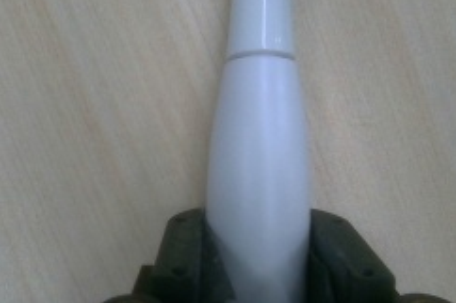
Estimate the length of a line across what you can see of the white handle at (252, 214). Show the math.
Actual size ≈ 2.2 cm
Edge pixels: (206, 214), (309, 215)
Size in pixels = √((309 − 206)² + (215 − 214)²) = 103 px
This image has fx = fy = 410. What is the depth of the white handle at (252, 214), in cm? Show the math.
Distance from the camera = focal length × actual size / size in pixels = 410 × 2.2 / 103 = 8.8 cm
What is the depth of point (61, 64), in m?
0.108
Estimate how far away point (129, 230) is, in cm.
11.5
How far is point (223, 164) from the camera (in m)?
0.085
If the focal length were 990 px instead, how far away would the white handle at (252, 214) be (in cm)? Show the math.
Distance from the camera = focal length × actual size / size in pixels = 990 × 2.2 / 103 = 21.1 cm
